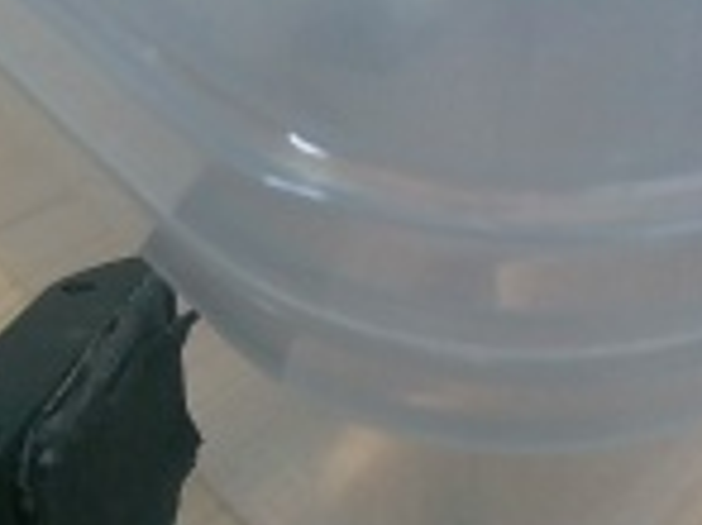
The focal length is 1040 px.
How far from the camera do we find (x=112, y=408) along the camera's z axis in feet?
0.28

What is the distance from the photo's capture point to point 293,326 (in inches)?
3.49

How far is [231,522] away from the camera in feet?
0.56

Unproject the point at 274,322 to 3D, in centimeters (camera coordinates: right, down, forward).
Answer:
(-0.6, 0.5, 9.0)

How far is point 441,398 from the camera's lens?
86 mm

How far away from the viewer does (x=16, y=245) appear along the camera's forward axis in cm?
19.7

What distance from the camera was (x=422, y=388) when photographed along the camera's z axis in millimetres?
86

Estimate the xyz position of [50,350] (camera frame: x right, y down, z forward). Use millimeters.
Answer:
(-24, 7, 87)

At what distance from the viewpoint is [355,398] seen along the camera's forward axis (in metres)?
0.09

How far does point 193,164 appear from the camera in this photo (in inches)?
3.85

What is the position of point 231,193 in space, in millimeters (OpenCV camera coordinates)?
(-11, -6, 96)

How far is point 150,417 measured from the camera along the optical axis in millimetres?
94
